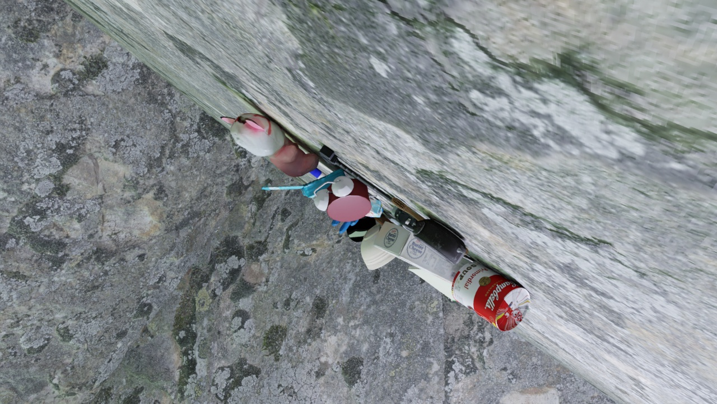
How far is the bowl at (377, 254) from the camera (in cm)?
138.2
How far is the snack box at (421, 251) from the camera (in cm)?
103.1
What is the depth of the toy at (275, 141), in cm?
113.8
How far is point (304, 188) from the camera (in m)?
1.140
